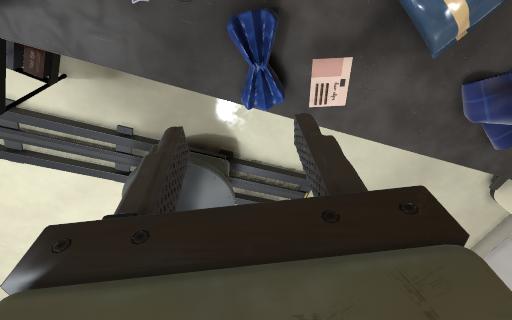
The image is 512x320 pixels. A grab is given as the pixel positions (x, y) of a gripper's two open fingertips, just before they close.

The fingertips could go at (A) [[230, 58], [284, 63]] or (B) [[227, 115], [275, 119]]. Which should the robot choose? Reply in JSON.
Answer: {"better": "A", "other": "misses"}

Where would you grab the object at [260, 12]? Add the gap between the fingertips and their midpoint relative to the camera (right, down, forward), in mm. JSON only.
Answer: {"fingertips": [[235, 66], [281, 57]], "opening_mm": 50, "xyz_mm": [2, -104, 288]}

